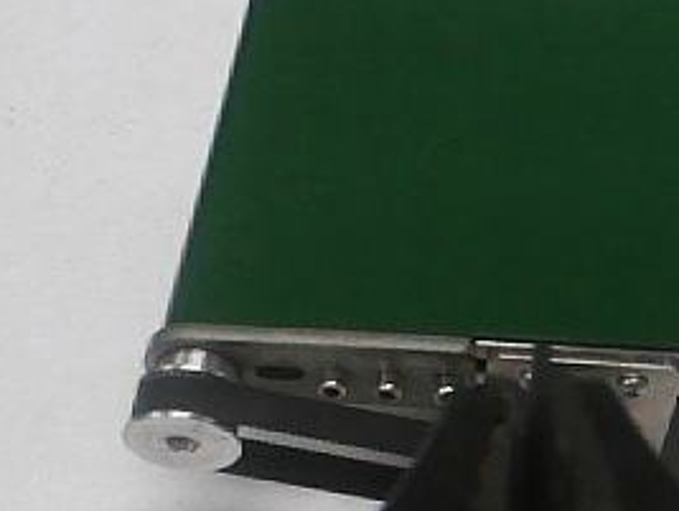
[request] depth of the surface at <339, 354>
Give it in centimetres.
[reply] 31.0cm.
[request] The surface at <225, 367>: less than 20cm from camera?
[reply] No.
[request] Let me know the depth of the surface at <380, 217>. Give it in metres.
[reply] 0.333m.
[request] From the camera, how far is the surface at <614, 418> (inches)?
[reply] 4.4in.
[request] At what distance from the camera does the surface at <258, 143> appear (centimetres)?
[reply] 35.2cm.
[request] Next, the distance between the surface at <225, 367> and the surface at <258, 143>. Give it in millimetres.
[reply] 70mm.
